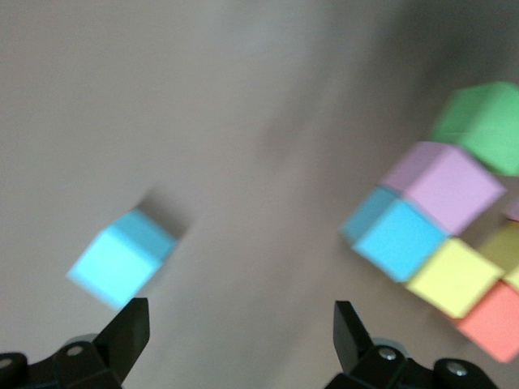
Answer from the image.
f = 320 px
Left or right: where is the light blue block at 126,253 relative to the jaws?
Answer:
left
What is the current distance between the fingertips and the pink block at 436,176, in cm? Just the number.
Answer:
21.2
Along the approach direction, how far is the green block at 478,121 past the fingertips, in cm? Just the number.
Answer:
11.2
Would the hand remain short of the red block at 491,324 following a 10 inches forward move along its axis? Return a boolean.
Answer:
False
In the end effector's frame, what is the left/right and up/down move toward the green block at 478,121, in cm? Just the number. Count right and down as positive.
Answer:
19.5, -11.8
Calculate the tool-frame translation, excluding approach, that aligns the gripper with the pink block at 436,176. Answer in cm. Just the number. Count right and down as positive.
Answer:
16.3, -7.1
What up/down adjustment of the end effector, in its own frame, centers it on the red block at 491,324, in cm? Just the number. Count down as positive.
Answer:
7.5
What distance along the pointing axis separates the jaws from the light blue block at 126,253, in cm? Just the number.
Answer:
12.3
